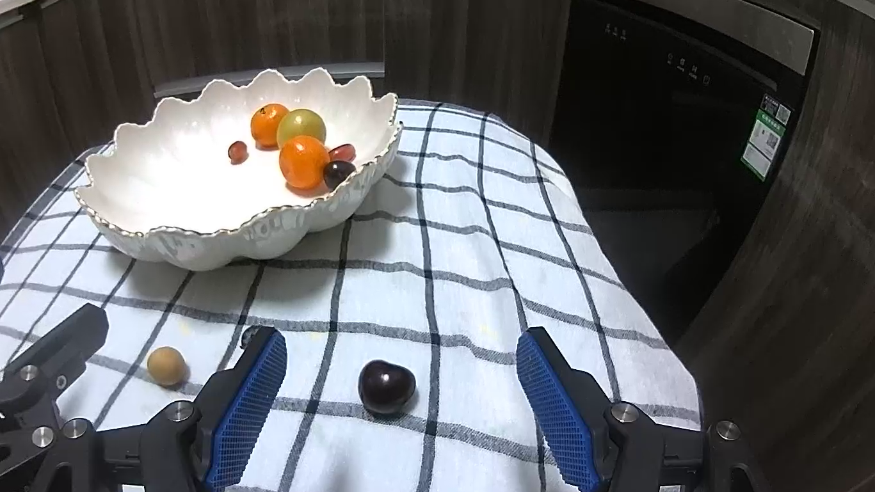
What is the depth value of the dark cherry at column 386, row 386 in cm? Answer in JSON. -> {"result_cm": 17.4}
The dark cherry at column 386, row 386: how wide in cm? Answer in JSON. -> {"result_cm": 2.7}
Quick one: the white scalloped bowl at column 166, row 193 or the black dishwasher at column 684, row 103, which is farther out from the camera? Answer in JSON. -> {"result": "black dishwasher"}
